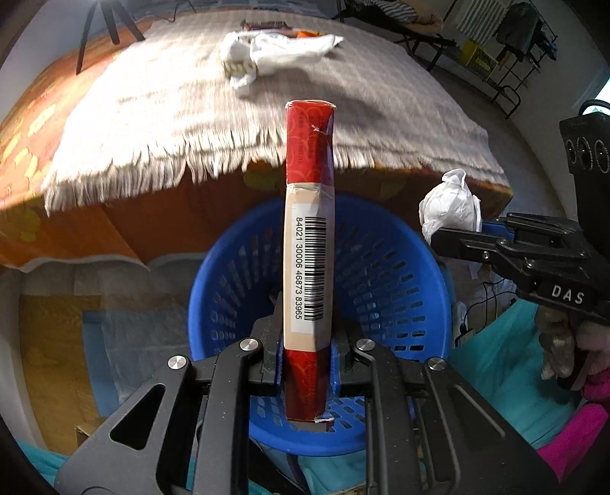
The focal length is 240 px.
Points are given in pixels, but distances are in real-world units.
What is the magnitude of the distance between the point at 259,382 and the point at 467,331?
0.64 meters

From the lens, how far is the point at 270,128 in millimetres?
182

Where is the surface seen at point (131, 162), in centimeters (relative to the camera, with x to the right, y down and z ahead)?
(-13.8, -6.3, 14.1)

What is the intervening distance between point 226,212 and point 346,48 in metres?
0.37

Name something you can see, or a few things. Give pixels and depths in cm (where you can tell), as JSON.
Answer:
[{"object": "orange sheet", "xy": [152, 217], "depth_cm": 18.5}, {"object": "pink sleeve", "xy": [594, 388]}, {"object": "blue basket", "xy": [400, 289], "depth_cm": 27.6}]

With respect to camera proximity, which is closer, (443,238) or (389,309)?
(443,238)

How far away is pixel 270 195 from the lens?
8.29 inches

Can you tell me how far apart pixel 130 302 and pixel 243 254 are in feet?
1.06

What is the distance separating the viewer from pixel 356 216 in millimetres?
251

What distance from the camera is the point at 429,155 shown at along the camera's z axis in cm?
23.0

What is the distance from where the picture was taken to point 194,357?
148mm

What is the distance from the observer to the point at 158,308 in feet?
1.23

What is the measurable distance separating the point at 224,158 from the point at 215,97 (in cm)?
8.6

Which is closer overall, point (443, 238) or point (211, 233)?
point (443, 238)

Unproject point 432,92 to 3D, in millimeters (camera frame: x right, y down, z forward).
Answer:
(248, -292, 343)

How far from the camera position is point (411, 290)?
0.26 metres

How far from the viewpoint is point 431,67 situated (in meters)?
1.27

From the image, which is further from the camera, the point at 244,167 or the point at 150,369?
the point at 150,369
